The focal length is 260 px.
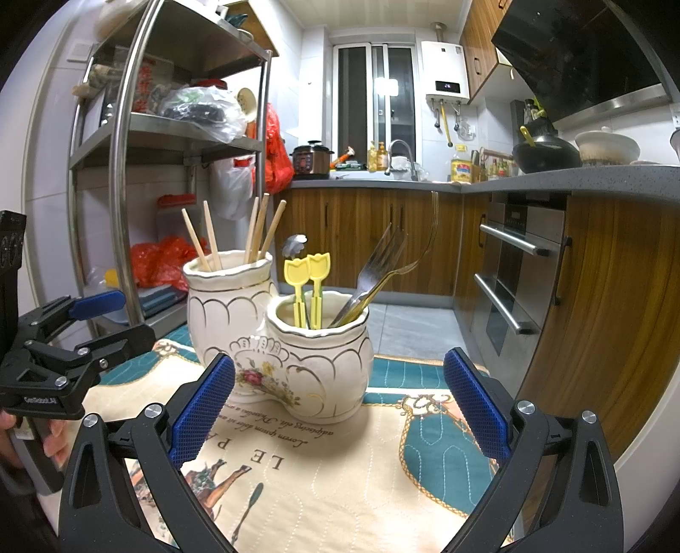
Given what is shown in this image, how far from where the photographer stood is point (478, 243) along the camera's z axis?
1.07 metres

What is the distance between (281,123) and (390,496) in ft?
6.58

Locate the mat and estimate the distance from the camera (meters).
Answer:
(340,464), 0.164 meters

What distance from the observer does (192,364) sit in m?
0.27

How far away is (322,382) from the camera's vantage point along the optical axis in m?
0.18

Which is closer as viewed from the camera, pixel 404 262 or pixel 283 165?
pixel 283 165

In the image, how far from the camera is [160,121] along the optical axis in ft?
1.20

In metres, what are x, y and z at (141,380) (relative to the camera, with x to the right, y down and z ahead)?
(-0.231, 0.115, 0.223)

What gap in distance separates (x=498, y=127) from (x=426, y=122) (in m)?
0.59

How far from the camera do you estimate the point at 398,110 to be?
6.118ft

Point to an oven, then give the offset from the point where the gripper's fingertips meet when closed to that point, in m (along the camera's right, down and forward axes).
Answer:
[514, 264], offset (0.537, -0.089, 0.550)

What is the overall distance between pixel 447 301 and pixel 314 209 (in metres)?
1.03

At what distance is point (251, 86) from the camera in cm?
111.9

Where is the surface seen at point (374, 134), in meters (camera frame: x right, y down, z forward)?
(0.288, -1.252, 1.978)

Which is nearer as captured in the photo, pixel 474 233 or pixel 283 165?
pixel 474 233

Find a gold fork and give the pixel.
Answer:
(408, 268)

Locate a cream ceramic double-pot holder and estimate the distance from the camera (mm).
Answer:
[272,340], 191 mm

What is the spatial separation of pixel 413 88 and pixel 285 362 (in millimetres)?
2446

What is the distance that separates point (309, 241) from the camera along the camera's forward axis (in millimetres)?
1670

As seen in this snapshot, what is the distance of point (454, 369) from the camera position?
0.10 meters

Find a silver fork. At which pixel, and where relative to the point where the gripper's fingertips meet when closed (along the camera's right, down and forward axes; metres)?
(374, 272), offset (0.026, -0.043, 0.076)

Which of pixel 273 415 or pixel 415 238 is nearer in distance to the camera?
pixel 273 415

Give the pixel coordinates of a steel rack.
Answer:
[119,170]
